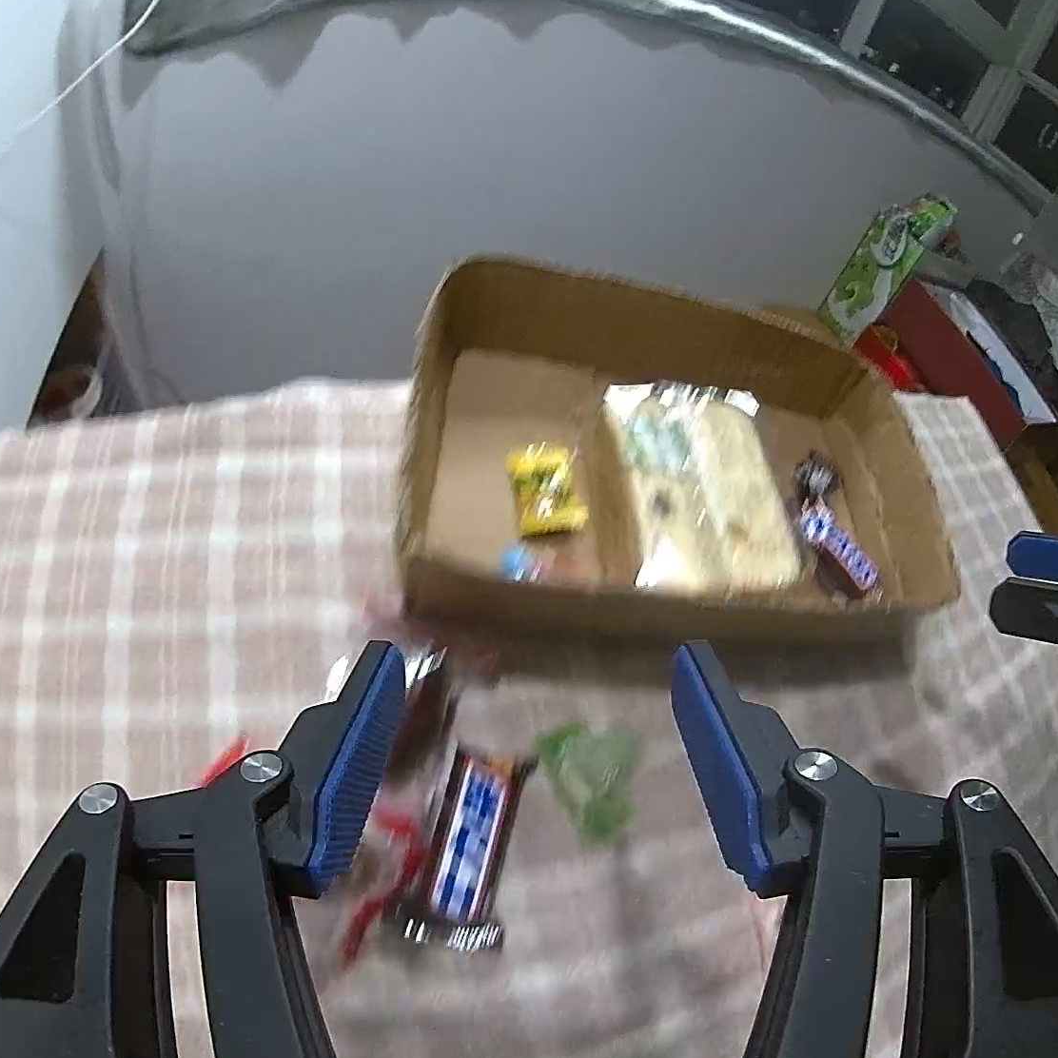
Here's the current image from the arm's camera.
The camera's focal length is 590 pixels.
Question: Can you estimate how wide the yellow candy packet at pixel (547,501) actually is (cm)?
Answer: 2.6 cm

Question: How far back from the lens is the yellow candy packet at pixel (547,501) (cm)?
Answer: 25.6 cm

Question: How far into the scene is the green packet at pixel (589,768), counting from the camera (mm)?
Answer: 207 mm

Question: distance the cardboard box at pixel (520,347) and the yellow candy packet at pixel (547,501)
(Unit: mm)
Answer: 100 mm

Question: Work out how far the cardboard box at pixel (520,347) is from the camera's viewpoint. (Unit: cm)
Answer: 31.0 cm

